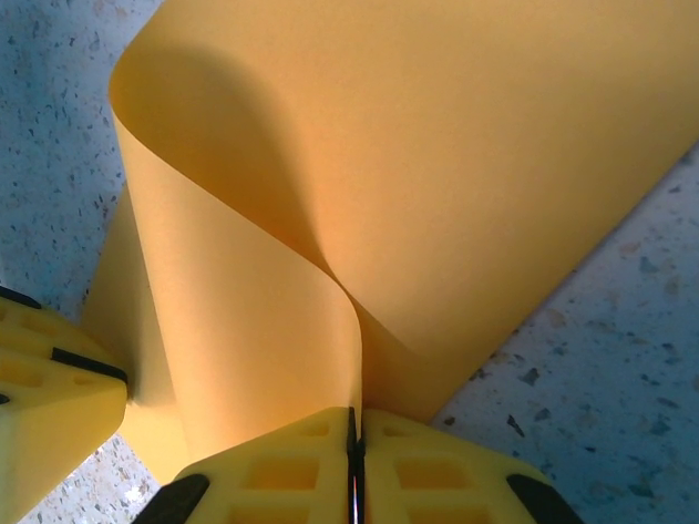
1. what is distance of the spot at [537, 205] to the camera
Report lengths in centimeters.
7.0 cm
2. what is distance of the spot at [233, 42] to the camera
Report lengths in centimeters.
9.0 cm
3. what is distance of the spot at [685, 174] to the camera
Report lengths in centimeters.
6.1 cm
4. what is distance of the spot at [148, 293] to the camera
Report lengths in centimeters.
11.9 cm
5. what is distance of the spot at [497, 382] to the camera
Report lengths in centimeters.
7.8 cm
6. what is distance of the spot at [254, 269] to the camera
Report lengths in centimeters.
9.7 cm
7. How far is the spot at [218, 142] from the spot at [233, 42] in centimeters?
2.1 cm
